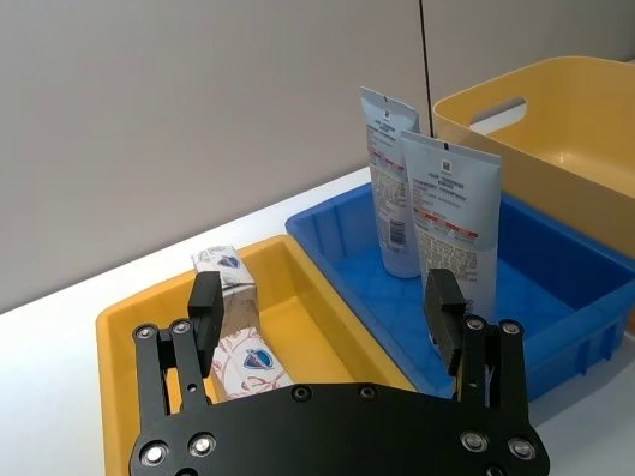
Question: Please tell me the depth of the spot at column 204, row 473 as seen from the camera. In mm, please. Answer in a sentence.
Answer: The spot at column 204, row 473 is at a depth of 100 mm.

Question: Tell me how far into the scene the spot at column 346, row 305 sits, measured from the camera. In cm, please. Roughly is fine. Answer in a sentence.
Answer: Along the camera's viewing axis, the spot at column 346, row 305 is 34 cm out.

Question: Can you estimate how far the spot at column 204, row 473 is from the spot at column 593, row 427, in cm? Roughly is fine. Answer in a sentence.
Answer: The estimated distance from the spot at column 204, row 473 to the spot at column 593, row 427 is 29 cm.

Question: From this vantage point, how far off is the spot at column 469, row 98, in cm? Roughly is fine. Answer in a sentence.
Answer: The spot at column 469, row 98 appears at a camera distance of 49 cm.

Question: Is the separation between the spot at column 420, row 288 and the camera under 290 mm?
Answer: no

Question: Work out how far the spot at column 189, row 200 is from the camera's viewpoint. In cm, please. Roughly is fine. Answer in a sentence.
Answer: In camera coordinates, the spot at column 189, row 200 has a depth of 54 cm.

